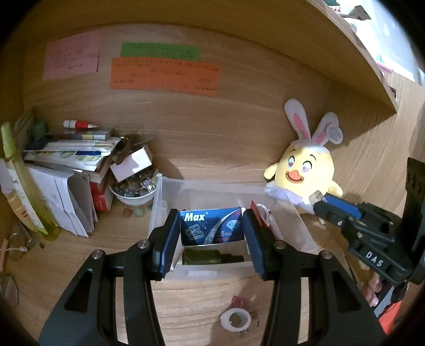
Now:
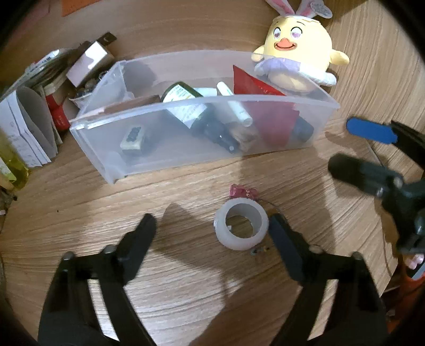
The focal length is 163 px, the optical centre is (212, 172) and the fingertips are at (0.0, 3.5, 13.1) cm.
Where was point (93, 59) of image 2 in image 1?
[138, 165]
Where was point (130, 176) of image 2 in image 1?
[167, 280]
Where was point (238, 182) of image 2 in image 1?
[237, 294]
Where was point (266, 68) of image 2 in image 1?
[274, 196]
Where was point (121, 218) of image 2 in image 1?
[161, 306]
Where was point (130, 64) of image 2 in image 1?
[170, 183]
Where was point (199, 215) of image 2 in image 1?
[211, 311]
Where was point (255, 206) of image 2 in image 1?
[245, 313]
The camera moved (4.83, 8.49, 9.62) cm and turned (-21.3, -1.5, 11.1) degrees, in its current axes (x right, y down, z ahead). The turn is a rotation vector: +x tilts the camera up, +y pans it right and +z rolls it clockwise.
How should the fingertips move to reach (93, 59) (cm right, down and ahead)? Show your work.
Match in image 1: (138, 165)
Lens distortion: too large to triangulate
Depth ≈ 15.0 cm
Right of the camera ≈ -17.7 cm
Down from the camera ≈ -16.8 cm
From the fingertips = (right, down, depth) − fingertips = (-17.7, -16.8, 15.0) − (0.0, 3.5, 13.1) = (-17.7, -20.3, 1.9) cm
If I closed now, would that point be between the fingertips? no
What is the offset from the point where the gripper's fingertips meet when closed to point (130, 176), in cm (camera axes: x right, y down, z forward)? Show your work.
Match in image 1: (167, 280)
Lens distortion: significant, but it mostly cancels in the depth
Without the rotation = (167, 280) rotated by (21.3, 1.5, -11.1) degrees = (191, 212)
Shift in x = 191 − 130 = 61 px
Pixels from centre = 191 − 212 = -21 px
Depth = (focal length × move right − pixels from centre × move ahead) / shift = (163 × 4.83 − (-21) × 9.62) / 61 = (787.29 − (-202.02)) / 61 = 989.31 / 61 = 16.2 cm
Right of the camera ≈ -8.8 cm
Down from the camera ≈ 0.5 cm
From the fingertips = (right, down, depth) − fingertips = (-8.8, 0.5, 16.2) − (0.0, 3.5, 13.1) = (-8.8, -3.0, 3.1) cm
If I closed now, would that point be between the fingertips? no
